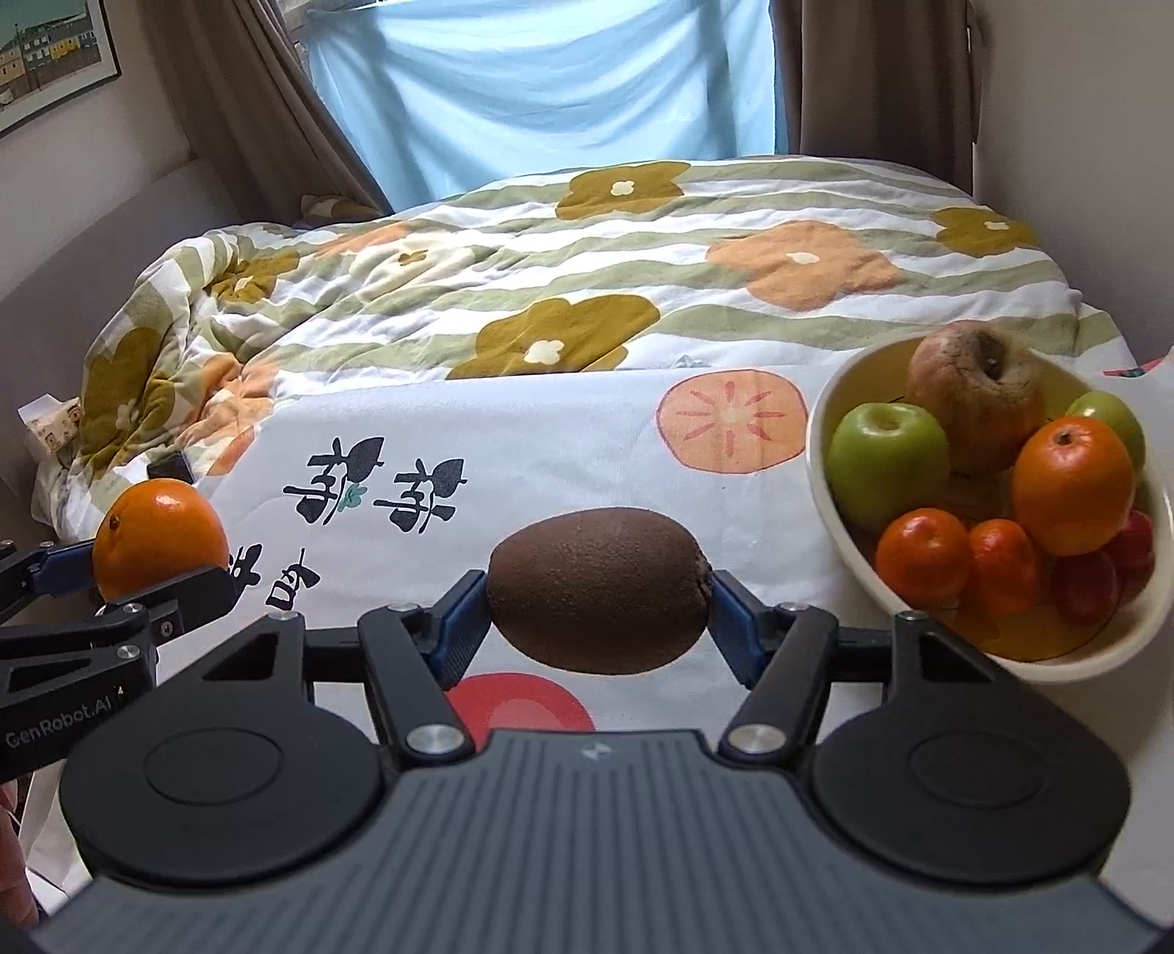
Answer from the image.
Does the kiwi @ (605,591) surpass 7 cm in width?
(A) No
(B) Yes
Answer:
A
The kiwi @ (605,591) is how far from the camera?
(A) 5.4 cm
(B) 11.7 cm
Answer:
B
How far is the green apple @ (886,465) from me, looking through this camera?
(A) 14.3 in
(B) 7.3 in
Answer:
B
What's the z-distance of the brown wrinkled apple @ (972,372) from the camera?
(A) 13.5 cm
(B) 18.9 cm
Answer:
B
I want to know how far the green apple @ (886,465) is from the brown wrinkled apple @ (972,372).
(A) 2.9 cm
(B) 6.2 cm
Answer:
B
